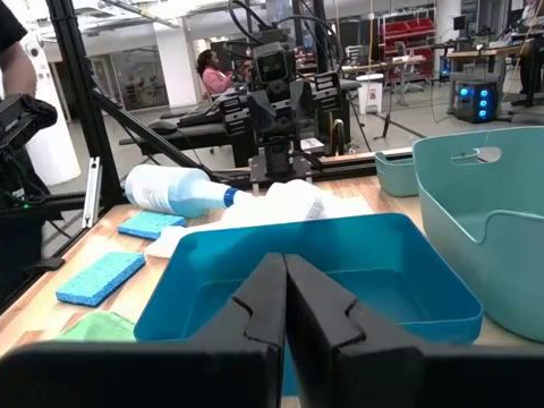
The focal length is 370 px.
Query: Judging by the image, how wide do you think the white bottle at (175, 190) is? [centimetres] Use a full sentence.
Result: To grasp the white bottle at (175, 190), the gripper must open about 8.0 cm.
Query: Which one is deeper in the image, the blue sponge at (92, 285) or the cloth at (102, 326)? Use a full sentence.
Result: Given the cloth at (102, 326) and the blue sponge at (92, 285), the farther one from the lens is the blue sponge.
